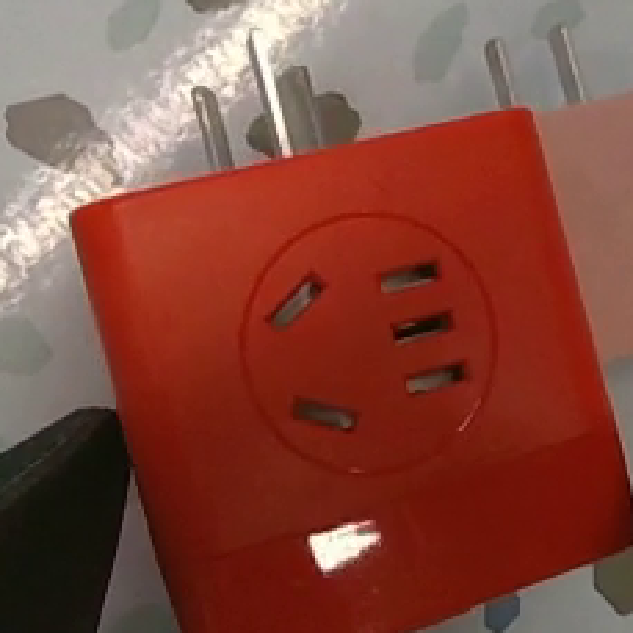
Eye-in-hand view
Q: how wide is the red cube adapter at (349, 338), more than 93 millimetres? Answer yes or no.
A: no
Q: Depth of the red cube adapter at (349, 338) from the viewer (millimetres)?
A: ~127 millimetres
